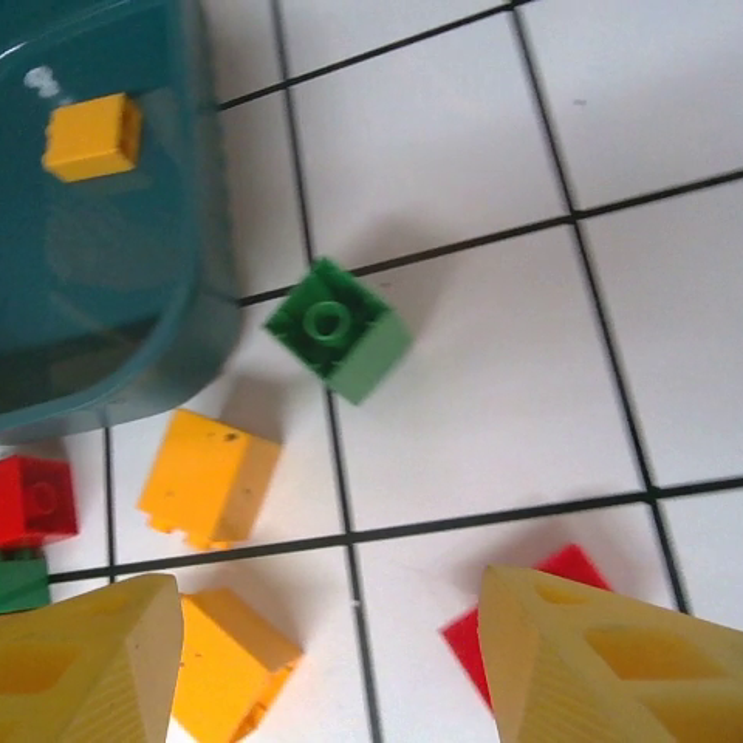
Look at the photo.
The green brick located at [338, 328] is at a depth of 20.5 cm.
The left-right offset of the green brick located at [338, 328] with respect to the end effector is 0.6 cm right.
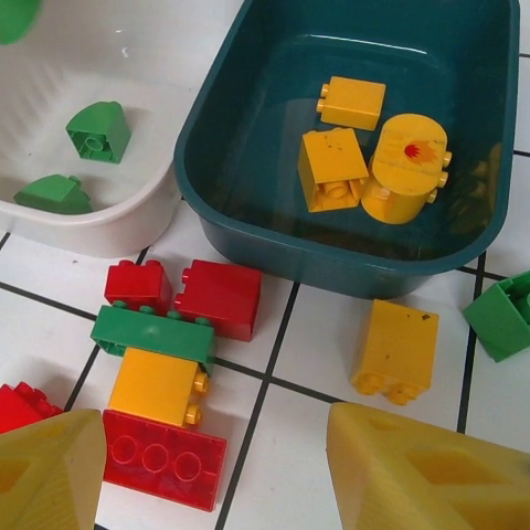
The red plate located at [160, 458] is at a depth of 20.7 cm.
The left-right offset of the red plate located at [160, 458] with respect to the end effector is 2.3 cm left.
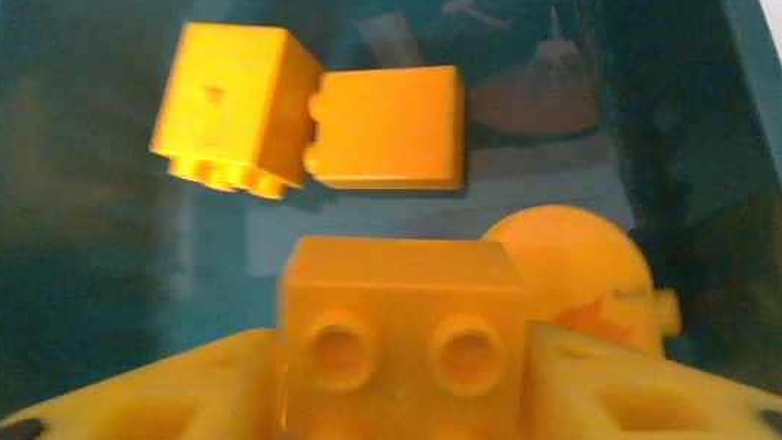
The teal tray located at [89, 47] is at a depth of 16.4 cm.
The left-right offset of the teal tray located at [89, 47] with respect to the end effector is 8.5 cm left.
